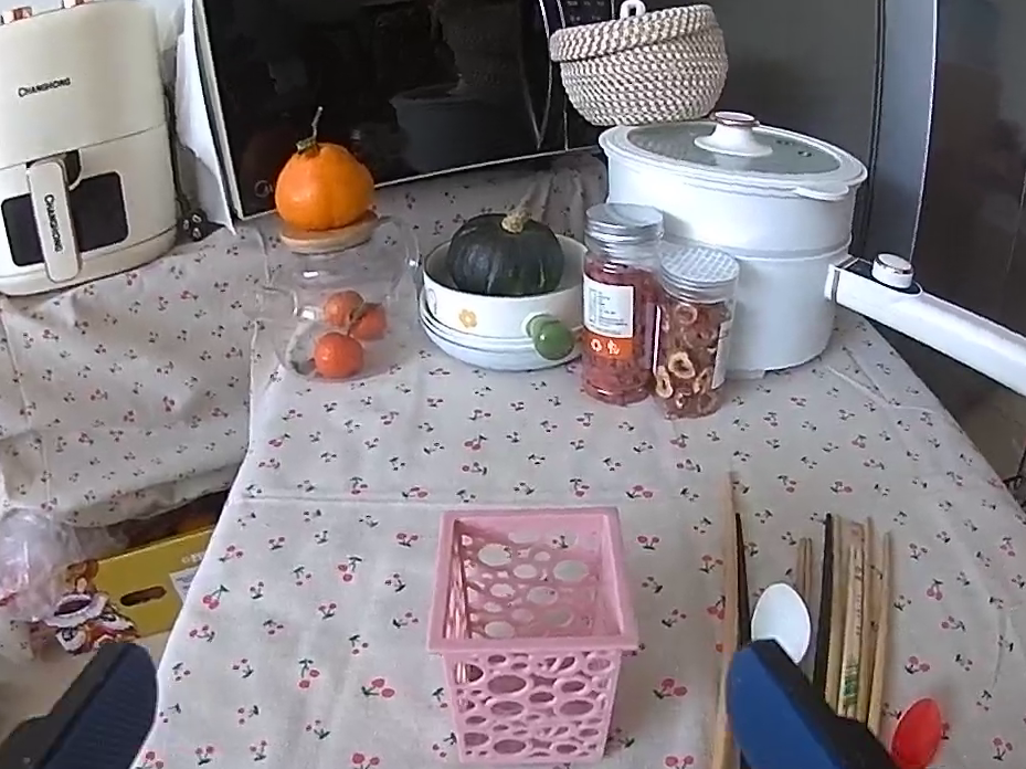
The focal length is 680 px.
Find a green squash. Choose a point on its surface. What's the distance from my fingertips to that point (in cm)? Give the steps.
Where the fingertips would meet: at (437, 631), depth ≈ 13.1 cm
Green squash: at (501, 255), depth ≈ 53.2 cm
Ahead = object depth − fingertip depth = 53.2 − 13.1 = 40.1 cm
Right of the fingertips ≈ 5.1 cm
Down from the fingertips ≈ -19.5 cm
Total distance = √(ahead² + right² + down²) = √(40.1² + 5.1² + (-19.5)²) = 44.9 cm
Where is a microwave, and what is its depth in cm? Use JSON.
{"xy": [415, 45], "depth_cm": 57.8}
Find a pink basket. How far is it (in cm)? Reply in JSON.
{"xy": [532, 609], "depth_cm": 32.0}
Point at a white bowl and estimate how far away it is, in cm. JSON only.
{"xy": [477, 315], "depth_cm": 52.5}
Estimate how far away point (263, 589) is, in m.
0.396
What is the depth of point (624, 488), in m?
0.439
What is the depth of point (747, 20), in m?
0.640
